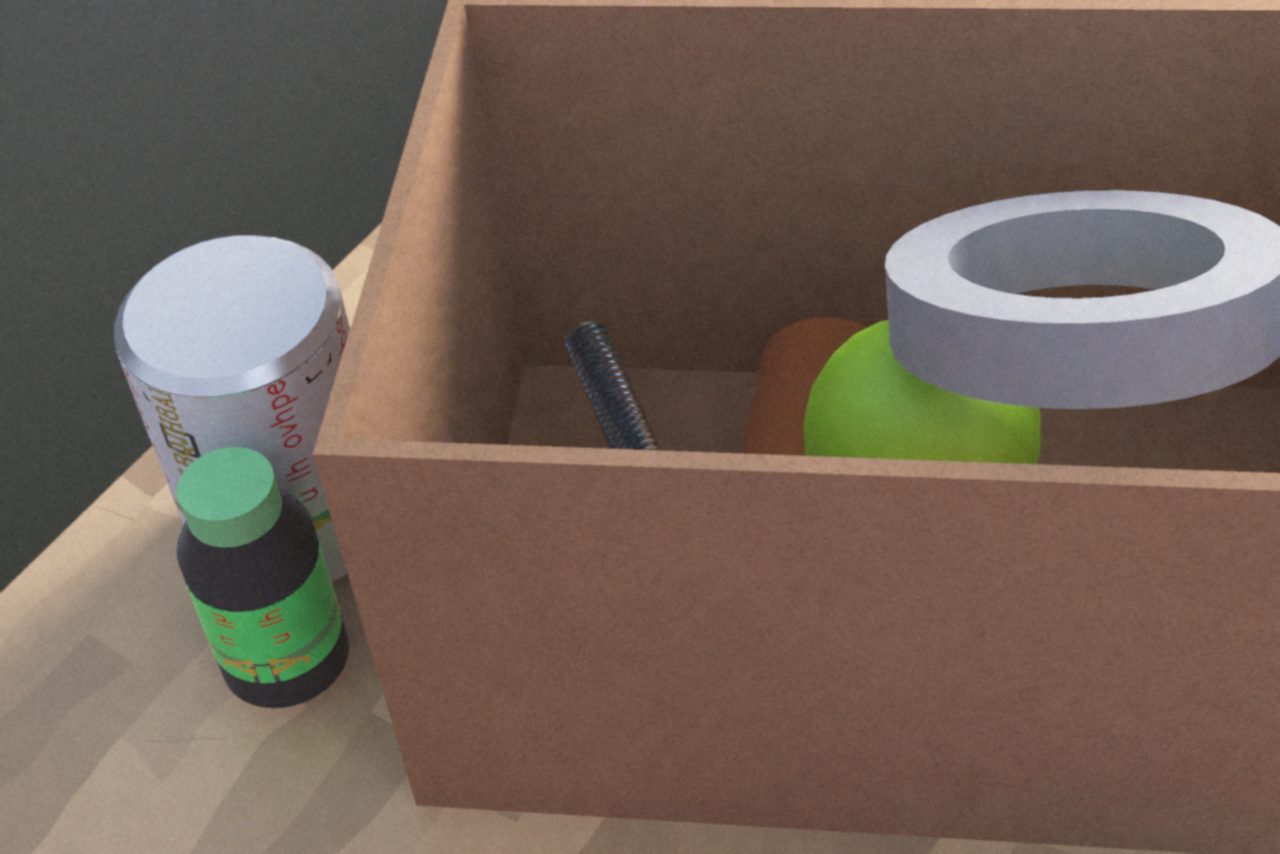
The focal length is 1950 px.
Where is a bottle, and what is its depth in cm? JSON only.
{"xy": [258, 581], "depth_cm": 61.0}
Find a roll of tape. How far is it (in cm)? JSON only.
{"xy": [1089, 334], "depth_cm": 50.0}
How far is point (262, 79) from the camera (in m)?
1.21
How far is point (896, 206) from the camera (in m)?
0.67
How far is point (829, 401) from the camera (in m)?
0.57
